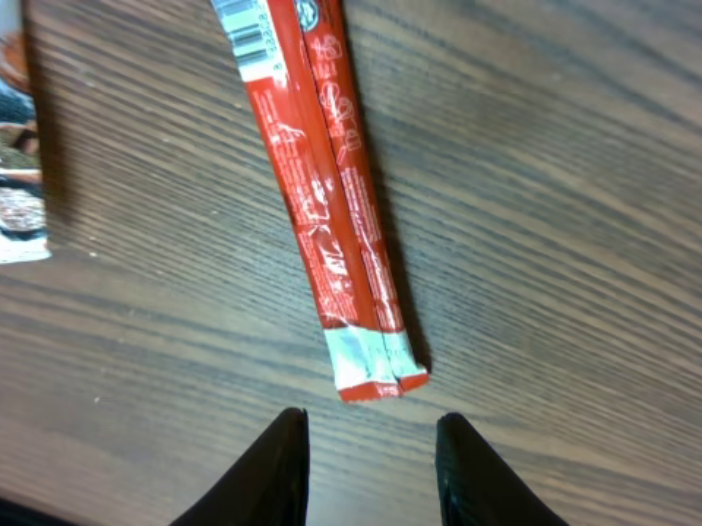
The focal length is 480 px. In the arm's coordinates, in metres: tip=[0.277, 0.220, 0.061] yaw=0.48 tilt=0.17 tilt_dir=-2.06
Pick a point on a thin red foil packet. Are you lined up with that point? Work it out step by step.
Thin red foil packet: pixel (285, 34)
Where the gripper would land: (408, 261)
Error right in the image ≈ -0.032 m
Error up in the image ≈ 0.068 m
Image right, in the arm's axes = (cos(yaw), sin(yaw)) = (cos(0.48), sin(0.48)) = (0.887, 0.462)
Image up, in the arm's axes = (-sin(yaw), cos(yaw)) = (-0.462, 0.887)
Move = error right * image right + error up * image up = -0.032 * (0.887, 0.462) + 0.068 * (-0.462, 0.887) = (-0.060, 0.046) m
New position = tip + move = (0.277, 0.220) + (-0.060, 0.046) = (0.217, 0.266) m
Length of the move = sqrt((-0.060)^2 + 0.046^2) = 0.076 m
Lined up (within 0.02 m)? 0.076 >= 0.02, so no
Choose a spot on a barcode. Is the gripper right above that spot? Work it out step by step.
Barcode: pixel (246, 38)
Where the gripper would land: (408, 261)
Error right in the image ≈ -0.043 m
Error up in the image ≈ 0.066 m
Image right, in the arm's axes = (cos(yaw), sin(yaw)) = (cos(0.48), sin(0.48)) = (0.887, 0.462)
Image up, in the arm's axes = (-sin(yaw), cos(yaw)) = (-0.462, 0.887)
Move = error right * image right + error up * image up = -0.043 * (0.887, 0.462) + 0.066 * (-0.462, 0.887) = (-0.069, 0.039) m
New position = tip + move = (0.277, 0.220) + (-0.069, 0.039) = (0.208, 0.259) m
Length of the move = sqrt((-0.069)^2 + 0.039^2) = 0.079 m
Lined up (within 0.02 m)? 0.079 >= 0.02, so no
